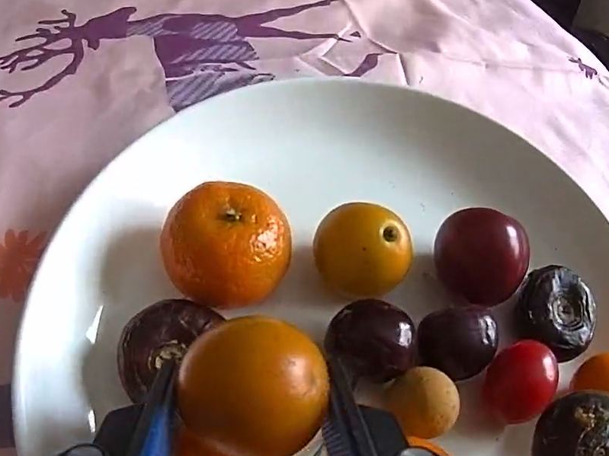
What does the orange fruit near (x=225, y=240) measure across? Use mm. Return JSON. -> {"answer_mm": 44}
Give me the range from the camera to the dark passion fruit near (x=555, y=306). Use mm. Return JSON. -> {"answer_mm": 158}
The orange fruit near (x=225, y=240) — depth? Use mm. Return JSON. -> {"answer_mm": 149}
